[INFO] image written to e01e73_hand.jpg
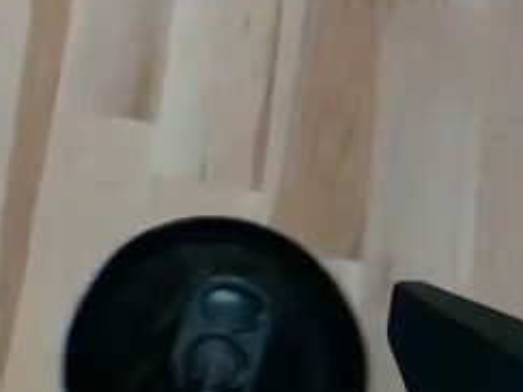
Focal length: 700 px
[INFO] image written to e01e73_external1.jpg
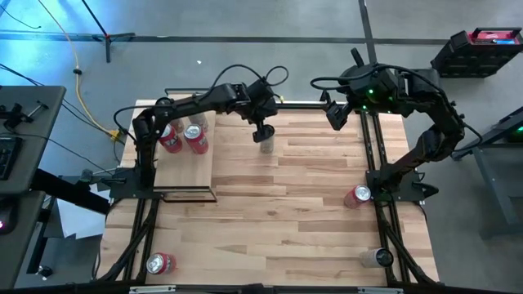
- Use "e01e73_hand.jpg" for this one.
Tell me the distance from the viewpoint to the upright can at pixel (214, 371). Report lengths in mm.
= 120
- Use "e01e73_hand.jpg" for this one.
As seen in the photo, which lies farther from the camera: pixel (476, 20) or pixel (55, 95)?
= pixel (476, 20)
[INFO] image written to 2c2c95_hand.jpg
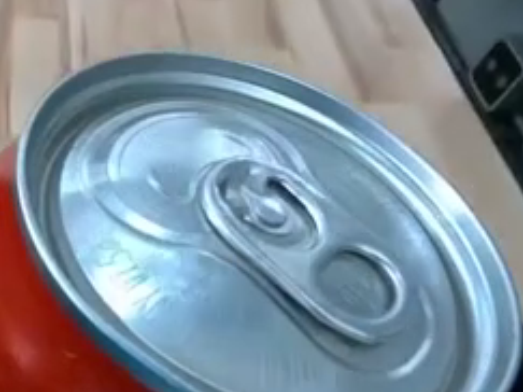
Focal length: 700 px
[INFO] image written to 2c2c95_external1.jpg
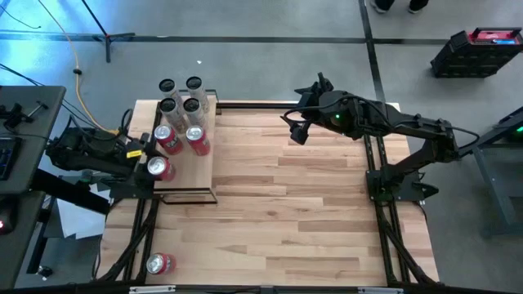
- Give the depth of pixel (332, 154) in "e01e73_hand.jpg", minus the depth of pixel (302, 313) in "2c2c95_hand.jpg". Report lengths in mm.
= 225
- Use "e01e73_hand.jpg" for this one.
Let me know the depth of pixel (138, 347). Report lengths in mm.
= 119
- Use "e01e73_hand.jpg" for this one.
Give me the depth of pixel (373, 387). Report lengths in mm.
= 290
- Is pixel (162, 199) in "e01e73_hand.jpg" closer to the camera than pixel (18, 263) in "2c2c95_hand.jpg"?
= no
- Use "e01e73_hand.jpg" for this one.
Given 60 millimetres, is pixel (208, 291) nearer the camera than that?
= no
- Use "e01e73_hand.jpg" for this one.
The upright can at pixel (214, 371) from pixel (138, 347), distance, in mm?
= 13
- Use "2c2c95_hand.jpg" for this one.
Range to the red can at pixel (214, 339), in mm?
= 72
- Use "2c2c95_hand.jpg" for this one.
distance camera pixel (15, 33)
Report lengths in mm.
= 504
